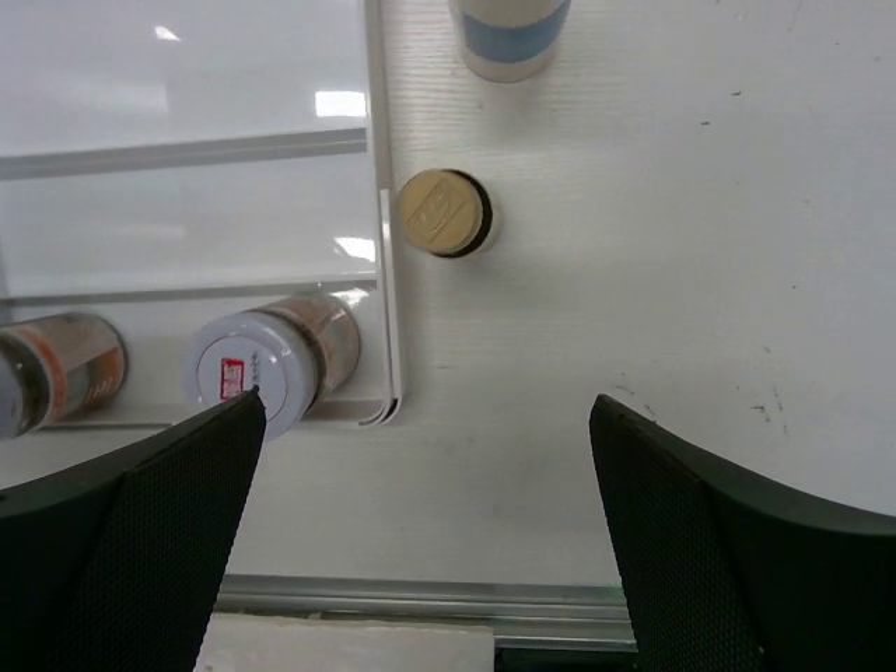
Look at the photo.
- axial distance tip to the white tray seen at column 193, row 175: 206 mm
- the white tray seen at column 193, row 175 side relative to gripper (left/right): left
